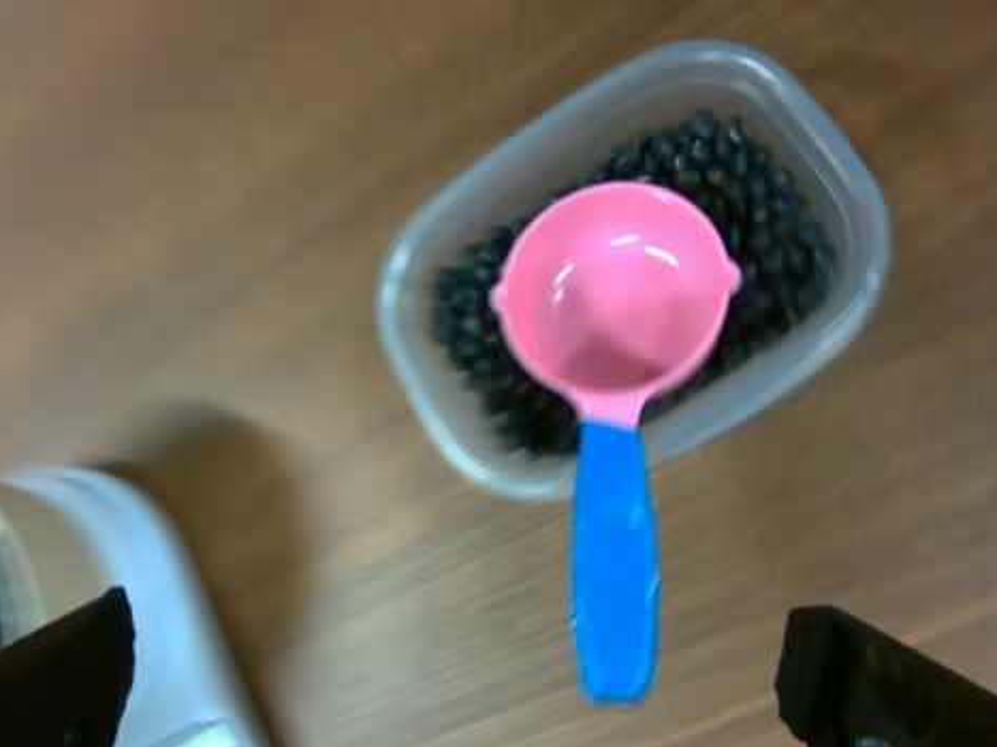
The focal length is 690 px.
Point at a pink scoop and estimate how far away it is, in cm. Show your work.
Position in the image: (618, 284)
Endpoints: (533, 375), (699, 209)
Span in the image = √((699 − 533)² + (375 − 209)²) = 235 px
True span ≈ 7.7 cm
Depth = focal length × true span / span in the image = 690 × 7.7 / 235 = 22.6 cm
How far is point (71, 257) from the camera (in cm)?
41.0
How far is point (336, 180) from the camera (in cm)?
35.3
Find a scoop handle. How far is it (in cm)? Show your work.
Position in the image: (613, 509)
Endpoints: (615, 427), (615, 703)
Span in the image = 703 − 427 = 276 px
True span ≈ 8.1 cm
Depth = focal length × true span / span in the image = 690 × 8.1 / 276 = 20.2 cm
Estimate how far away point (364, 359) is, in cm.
33.8
